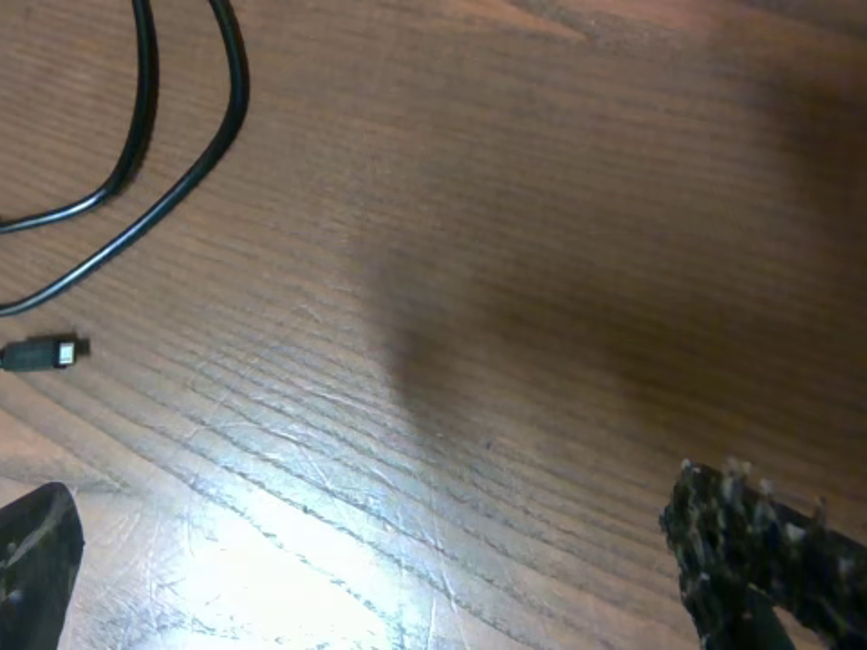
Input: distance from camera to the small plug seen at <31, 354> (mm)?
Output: Somewhere near 203 mm.
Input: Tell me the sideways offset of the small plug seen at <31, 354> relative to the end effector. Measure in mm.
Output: 114 mm left, roughly.
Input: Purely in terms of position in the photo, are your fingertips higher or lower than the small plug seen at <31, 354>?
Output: In the photo, the fingertips appear lower than the small plug seen at <31, 354>.
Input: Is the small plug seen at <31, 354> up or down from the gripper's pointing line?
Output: It's down.
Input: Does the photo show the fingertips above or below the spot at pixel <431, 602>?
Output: In the photo, the fingertips are above the spot at pixel <431, 602>.
